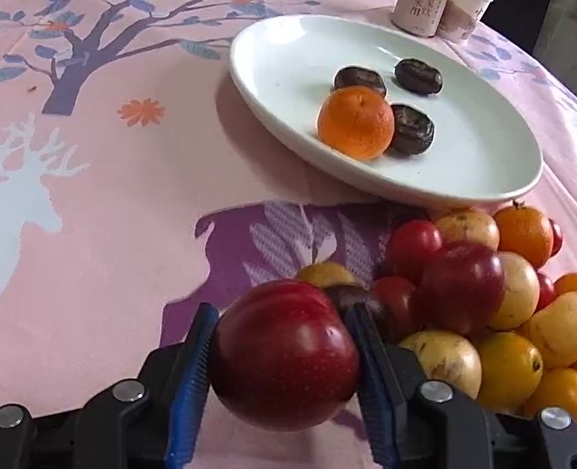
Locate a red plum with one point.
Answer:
[285,356]

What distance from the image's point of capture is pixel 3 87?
9.71 inches

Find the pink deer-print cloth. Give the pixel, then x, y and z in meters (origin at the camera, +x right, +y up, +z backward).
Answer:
[22, 203], at (-0.144, 0.016, -0.187)

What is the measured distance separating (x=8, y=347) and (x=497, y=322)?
8.65 inches

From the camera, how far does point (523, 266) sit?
181 millimetres

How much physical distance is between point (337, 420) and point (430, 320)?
57 millimetres

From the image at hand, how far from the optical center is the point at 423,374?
87mm

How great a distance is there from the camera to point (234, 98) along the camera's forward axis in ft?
0.943

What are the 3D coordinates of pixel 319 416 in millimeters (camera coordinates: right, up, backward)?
(8, -45, -94)

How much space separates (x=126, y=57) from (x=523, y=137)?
0.343 m

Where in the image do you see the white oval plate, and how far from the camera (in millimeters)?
(486, 169), 286 millimeters

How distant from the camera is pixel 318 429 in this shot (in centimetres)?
15.2

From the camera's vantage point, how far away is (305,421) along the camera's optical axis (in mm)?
95

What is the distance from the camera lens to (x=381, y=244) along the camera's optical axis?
225 millimetres

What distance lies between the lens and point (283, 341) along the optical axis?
9.0 cm

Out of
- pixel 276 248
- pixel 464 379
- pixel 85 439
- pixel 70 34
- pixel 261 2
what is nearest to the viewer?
pixel 85 439

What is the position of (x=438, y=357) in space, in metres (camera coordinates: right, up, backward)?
(0.057, -0.047, -0.144)

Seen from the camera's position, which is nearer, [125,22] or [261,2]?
[125,22]

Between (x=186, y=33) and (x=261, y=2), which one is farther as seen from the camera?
(x=261, y=2)

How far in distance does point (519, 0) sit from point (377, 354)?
167.5 centimetres

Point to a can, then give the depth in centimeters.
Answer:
[420,0], 45.1 centimeters
